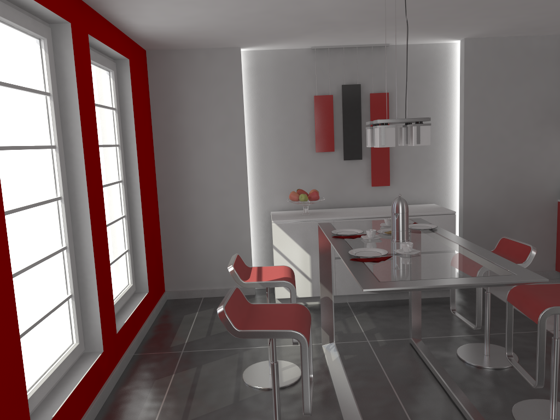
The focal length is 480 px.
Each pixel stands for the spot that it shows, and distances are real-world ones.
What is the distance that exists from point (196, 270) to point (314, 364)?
6.80ft

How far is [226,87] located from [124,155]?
50.8 inches

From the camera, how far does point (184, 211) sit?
16.8ft

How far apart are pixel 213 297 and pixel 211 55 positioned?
8.30 feet

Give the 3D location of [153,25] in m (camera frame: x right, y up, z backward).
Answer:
(-1.01, 1.48, -3.89)

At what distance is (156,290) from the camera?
4.82 metres

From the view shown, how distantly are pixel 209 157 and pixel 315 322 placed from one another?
2012 millimetres

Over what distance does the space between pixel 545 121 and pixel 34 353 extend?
5127 millimetres

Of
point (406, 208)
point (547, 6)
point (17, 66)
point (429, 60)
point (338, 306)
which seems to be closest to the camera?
point (17, 66)

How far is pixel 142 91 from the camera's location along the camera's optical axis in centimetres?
466

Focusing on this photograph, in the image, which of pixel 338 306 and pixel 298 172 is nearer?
pixel 338 306

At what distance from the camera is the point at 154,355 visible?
3.85m

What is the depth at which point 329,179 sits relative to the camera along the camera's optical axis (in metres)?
5.34

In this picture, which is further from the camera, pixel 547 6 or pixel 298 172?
pixel 298 172

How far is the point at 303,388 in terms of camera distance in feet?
7.69

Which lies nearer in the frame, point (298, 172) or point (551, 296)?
point (551, 296)

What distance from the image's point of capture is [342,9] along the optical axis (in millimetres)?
3653

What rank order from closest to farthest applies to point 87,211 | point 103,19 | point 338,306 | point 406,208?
point 406,208 < point 87,211 < point 103,19 < point 338,306

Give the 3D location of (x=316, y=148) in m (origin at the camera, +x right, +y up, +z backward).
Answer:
(0.40, 0.66, -5.23)

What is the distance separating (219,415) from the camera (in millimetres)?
2954

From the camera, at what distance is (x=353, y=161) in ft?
17.5

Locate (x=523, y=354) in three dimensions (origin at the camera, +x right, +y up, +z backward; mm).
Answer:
(1793, -1067, -3577)

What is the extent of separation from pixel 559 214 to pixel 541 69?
1551 millimetres
